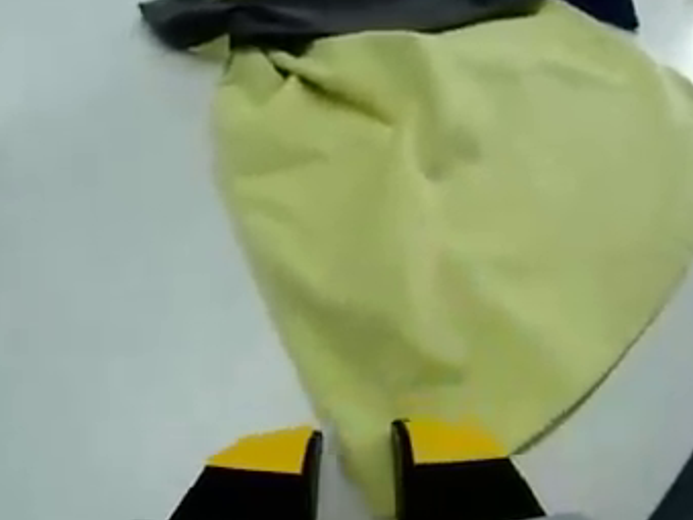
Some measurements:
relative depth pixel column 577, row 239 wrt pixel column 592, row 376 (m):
0.032
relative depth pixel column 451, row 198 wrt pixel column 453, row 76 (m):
-0.032
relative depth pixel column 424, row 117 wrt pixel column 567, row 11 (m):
-0.087
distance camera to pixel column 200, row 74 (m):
0.239
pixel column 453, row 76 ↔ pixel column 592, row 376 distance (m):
0.160
